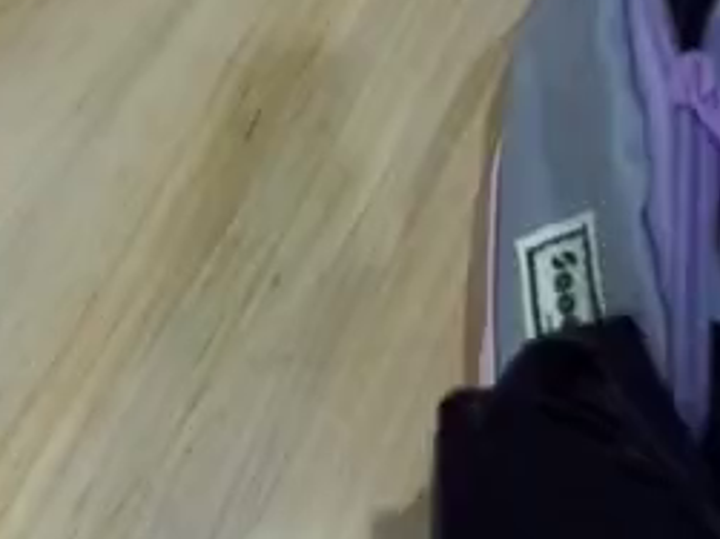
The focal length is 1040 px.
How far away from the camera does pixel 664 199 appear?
0.588 feet

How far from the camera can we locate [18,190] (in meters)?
0.294

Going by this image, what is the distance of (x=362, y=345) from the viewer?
0.904 feet

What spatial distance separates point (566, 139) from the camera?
0.663 ft

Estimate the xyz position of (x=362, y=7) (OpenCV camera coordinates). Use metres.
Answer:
(0.001, -0.081, 0.323)

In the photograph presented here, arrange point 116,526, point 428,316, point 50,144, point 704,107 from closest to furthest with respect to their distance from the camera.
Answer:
point 704,107 → point 116,526 → point 428,316 → point 50,144

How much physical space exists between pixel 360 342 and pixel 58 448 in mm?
80

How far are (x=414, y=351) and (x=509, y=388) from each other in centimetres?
11.4

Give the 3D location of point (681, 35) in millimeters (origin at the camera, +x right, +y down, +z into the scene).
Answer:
(58, -42, 186)

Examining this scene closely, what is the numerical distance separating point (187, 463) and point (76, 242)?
7.0 centimetres

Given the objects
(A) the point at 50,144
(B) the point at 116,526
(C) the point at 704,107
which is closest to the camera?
(C) the point at 704,107

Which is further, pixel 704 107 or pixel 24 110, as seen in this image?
pixel 24 110

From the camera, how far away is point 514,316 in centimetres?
21.3

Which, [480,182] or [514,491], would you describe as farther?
[480,182]

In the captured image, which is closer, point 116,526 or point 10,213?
point 116,526

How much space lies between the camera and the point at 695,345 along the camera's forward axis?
17.5 cm

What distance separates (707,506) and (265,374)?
5.89 inches

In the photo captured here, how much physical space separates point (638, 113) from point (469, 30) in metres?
0.144

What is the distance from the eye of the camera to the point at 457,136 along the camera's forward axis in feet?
0.996

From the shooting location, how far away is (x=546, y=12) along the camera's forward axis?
0.214m

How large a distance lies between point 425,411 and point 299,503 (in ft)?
0.129

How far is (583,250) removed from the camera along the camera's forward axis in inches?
7.64

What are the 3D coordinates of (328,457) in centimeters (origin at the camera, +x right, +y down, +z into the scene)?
(-0.8, 4.7, 26.3)
